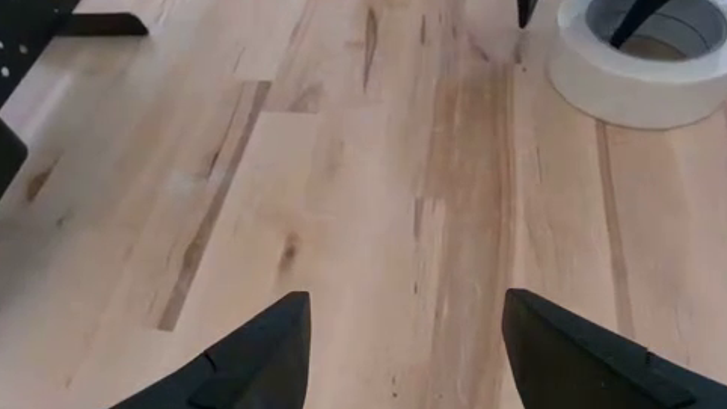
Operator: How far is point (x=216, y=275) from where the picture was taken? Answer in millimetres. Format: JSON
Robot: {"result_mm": 271}
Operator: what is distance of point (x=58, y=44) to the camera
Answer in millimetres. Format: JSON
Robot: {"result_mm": 423}
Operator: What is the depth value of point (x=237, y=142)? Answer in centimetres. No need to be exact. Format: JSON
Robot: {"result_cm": 33}
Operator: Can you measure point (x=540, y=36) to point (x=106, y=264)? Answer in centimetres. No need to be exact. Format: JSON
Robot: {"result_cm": 33}
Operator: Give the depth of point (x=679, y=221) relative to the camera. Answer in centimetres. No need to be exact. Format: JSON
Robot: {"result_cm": 26}
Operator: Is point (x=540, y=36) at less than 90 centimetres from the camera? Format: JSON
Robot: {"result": true}
